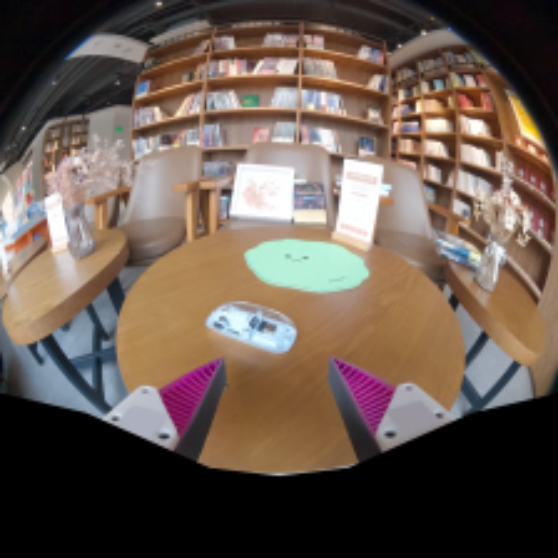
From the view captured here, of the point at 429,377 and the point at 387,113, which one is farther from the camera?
the point at 387,113

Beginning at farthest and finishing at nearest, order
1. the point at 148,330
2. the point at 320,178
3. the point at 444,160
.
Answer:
the point at 444,160, the point at 320,178, the point at 148,330

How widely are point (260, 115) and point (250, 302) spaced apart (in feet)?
7.093

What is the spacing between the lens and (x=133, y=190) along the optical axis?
3.318ft

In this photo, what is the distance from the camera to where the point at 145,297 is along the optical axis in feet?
1.017

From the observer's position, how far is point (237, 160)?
6.416 feet

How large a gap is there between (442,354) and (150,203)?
1.375 m

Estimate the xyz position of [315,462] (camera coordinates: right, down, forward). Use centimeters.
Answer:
(3.1, 15.9, 13.4)

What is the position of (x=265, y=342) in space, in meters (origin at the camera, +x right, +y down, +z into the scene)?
(-0.016, 0.075, 0.248)

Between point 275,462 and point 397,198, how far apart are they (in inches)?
51.86

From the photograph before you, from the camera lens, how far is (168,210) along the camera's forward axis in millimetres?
1063

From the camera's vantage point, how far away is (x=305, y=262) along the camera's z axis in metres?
0.437

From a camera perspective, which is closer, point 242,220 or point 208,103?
point 242,220

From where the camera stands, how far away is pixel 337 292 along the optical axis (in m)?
0.358

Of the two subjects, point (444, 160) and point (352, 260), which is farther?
point (444, 160)

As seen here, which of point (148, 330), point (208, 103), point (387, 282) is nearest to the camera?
point (148, 330)

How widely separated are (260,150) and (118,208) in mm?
1011

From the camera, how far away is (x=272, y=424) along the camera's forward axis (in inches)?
6.63

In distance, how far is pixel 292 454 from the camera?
0.463ft

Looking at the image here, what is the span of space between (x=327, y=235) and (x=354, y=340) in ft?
1.247

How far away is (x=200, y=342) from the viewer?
24.9 cm

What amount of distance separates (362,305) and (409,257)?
590mm

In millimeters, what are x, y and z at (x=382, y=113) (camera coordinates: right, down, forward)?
(1054, -1686, 1535)
